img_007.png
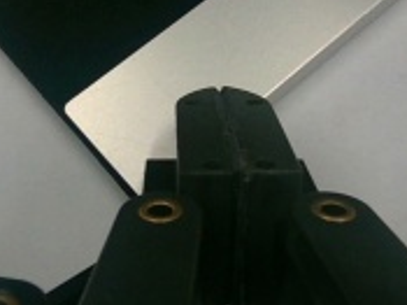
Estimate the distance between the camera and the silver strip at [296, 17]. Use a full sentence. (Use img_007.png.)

From where the picture was taken, the silver strip at [296, 17] is about 12.7 cm away.

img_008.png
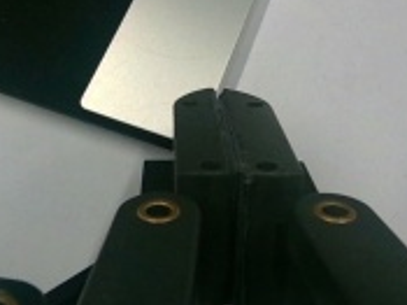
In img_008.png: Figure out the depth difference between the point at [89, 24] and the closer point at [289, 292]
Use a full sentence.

Taking the point at [289, 292] as the reference, the point at [89, 24] is farther away by 5.7 cm.

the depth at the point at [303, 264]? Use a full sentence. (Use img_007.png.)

In camera coordinates, the point at [303, 264] has a depth of 6.8 cm.

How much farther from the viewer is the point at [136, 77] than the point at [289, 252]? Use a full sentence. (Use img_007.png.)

The camera's distance to the point at [136, 77] is greater than its distance to the point at [289, 252] by 4.4 cm.

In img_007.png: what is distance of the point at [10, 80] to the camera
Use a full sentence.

From where the picture was taken, the point at [10, 80] is about 12.1 cm away.

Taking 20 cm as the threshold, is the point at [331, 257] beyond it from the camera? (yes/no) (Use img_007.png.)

No

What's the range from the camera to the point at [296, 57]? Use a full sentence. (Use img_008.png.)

The camera is separated from the point at [296, 57] by 13.1 cm.

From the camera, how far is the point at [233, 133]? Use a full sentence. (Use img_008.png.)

The camera sees the point at [233, 133] at a depth of 8.9 cm.

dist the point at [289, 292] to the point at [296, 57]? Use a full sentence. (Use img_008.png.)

The point at [296, 57] lies at a distance from the point at [289, 292] of about 7.2 cm.

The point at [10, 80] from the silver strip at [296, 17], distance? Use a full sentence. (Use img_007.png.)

The point at [10, 80] and the silver strip at [296, 17] are 7.2 cm apart.

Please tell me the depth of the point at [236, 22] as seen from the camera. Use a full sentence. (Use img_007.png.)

The camera is separated from the point at [236, 22] by 12.6 cm.

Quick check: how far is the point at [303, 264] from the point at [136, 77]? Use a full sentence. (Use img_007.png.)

Measured point to point, the point at [303, 264] and the point at [136, 77] are 6.5 cm apart.

